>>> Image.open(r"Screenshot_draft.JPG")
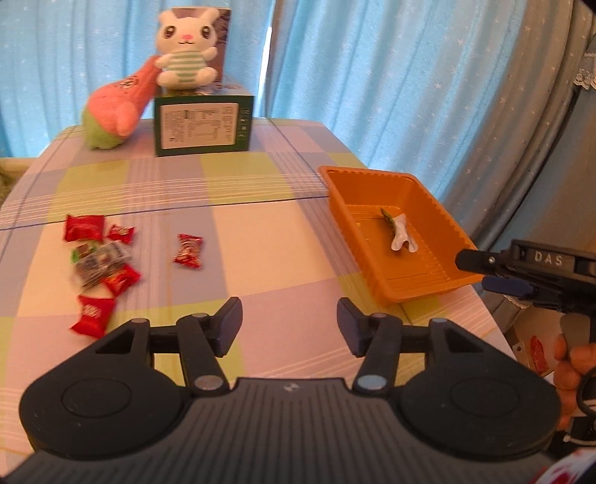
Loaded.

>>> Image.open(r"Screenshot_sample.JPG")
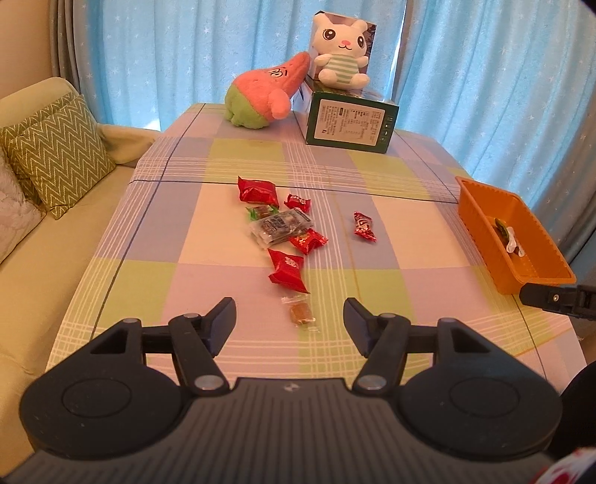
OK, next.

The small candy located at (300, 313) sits 11.4 inches from the camera.
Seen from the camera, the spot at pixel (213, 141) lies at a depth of 22.1 inches.
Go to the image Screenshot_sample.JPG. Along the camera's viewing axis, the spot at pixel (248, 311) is 11.5 inches out.
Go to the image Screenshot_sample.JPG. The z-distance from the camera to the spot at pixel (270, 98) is 22.4 inches.
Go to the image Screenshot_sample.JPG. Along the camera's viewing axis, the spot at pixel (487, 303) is 13.2 inches out.
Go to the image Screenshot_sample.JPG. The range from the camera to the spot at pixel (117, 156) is 39.8 inches.
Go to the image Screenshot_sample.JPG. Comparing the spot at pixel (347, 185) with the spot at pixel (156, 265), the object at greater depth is the spot at pixel (347, 185).
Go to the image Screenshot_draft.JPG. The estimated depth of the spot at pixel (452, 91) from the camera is 30.3 inches.
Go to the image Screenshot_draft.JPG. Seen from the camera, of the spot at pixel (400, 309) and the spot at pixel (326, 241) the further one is the spot at pixel (326, 241).
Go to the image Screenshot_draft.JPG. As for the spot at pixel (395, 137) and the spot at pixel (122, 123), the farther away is the spot at pixel (395, 137).
